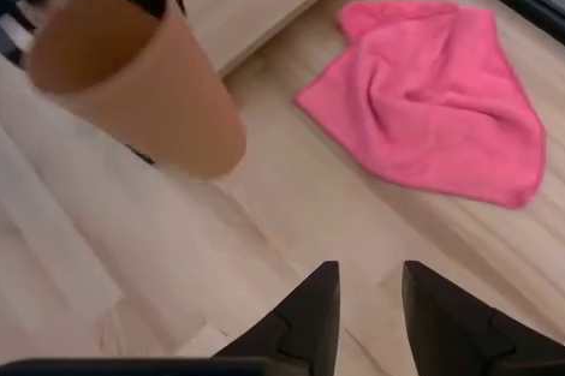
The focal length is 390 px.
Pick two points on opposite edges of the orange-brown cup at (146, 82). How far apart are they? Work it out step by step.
True size ~ 7.5 cm
Edges: (114, 136), (185, 19)
Size in the image = sqrt((185 - 114)**2 + (136 - 19)**2) = 137 px
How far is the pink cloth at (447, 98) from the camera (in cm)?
41.5
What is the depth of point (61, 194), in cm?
42.3
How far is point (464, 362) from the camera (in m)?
0.07
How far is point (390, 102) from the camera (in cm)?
39.5
